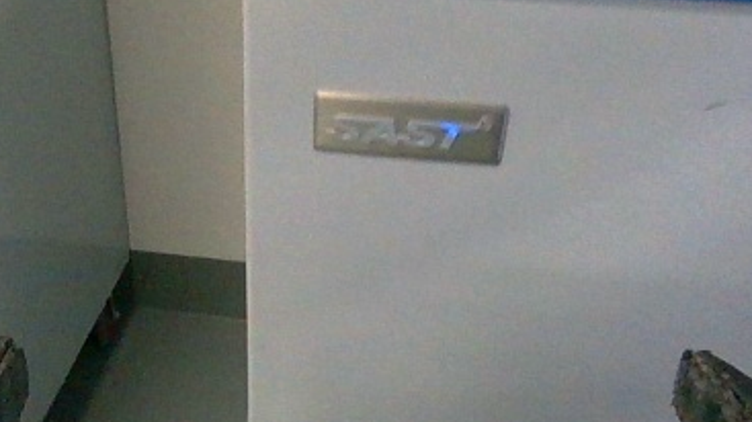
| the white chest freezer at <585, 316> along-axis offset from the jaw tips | 0.201 m. |
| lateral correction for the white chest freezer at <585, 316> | Right. |
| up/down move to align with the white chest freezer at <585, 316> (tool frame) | Down by 0.148 m. |
